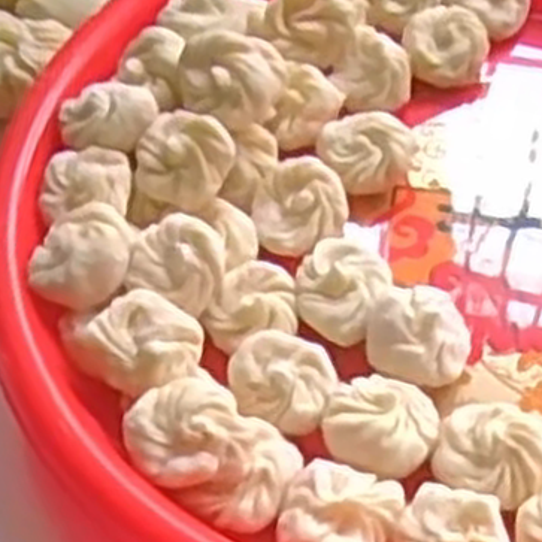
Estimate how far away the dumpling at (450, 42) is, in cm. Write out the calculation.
Edges: (400, 42), (490, 42)
True size ~ 3.3 cm
Apparent size = 490 - 400 = 90 px
Focal length ~ 1140 px
Depth = focal length * true size / apparent size = 1140 * 3.3 / 90 = 41.8 cm
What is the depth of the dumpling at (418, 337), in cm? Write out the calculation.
Edges: (365, 337), (470, 337)
True size ~ 3.2 cm
Apparent size = 470 - 365 = 105 px
Depth = focal length * true size / apparent size = 1140 * 3.2 / 105 = 34.7 cm
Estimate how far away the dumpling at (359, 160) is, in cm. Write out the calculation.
Edges: (315, 149), (416, 149)
True size ~ 3.5 cm
Apparent size = 416 - 315 = 101 px
Depth = focal length * true size / apparent size = 1140 * 3.5 / 101 = 39.5 cm
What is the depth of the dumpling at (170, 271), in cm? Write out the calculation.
Edges: (134, 244), (222, 282)
True size ~ 2.9 cm
Apparent size = sqrt((222 - 134)**2 + (282 - 244)**2) = 96 px
Depth = focal length * true size / apparent size = 1140 * 2.9 / 96 = 34.4 cm
